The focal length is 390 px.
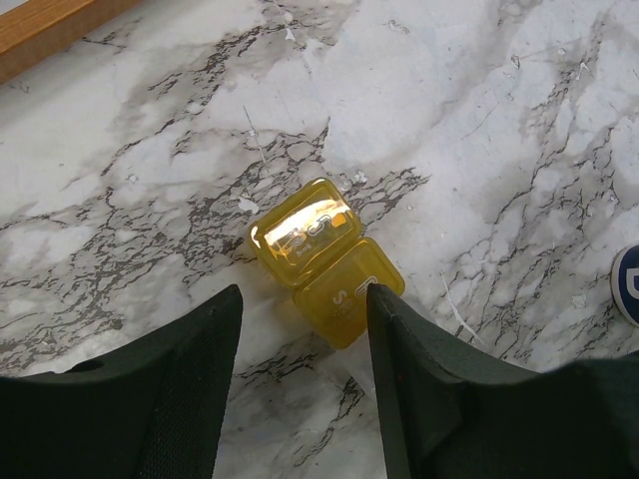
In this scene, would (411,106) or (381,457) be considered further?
(411,106)

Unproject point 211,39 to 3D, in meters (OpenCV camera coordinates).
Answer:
(-0.049, -0.091, 0.171)

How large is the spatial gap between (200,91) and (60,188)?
67 millimetres

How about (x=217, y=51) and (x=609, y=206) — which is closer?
(x=217, y=51)

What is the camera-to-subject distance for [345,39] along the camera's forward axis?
0.636 ft

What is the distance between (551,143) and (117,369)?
250mm

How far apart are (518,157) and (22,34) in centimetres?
22.8

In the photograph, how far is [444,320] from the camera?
19.0 centimetres

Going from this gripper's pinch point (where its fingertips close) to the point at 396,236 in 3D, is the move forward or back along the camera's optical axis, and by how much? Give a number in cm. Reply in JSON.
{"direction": "forward", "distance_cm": 3.9}

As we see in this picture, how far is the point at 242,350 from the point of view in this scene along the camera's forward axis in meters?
0.158

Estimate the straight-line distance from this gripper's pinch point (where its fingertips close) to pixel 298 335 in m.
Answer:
0.026

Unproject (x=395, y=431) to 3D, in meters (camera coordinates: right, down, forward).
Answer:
(0.018, 0.045, 0.094)

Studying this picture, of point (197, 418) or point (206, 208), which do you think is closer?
point (197, 418)

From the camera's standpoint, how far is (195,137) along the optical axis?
163mm

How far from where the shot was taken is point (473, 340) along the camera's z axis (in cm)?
19.4

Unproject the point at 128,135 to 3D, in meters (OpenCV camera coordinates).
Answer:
(-0.078, -0.044, 0.155)

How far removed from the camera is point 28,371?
134 mm

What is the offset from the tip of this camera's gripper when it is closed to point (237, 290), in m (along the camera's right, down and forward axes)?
(-0.023, -0.002, -0.011)

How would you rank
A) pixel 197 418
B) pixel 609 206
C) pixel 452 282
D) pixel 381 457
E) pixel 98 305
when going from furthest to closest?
pixel 609 206, pixel 452 282, pixel 381 457, pixel 98 305, pixel 197 418

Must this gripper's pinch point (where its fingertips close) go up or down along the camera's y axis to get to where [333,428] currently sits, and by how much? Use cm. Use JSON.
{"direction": "down", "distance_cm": 6.0}

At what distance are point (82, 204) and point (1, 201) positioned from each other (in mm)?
25

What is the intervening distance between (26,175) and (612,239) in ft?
0.988

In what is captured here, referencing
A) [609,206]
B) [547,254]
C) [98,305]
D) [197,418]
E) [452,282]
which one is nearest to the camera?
[197,418]

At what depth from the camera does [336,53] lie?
7.52 inches

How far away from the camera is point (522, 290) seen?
20.8cm

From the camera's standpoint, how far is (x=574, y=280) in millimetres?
221

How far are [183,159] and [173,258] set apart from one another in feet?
0.136
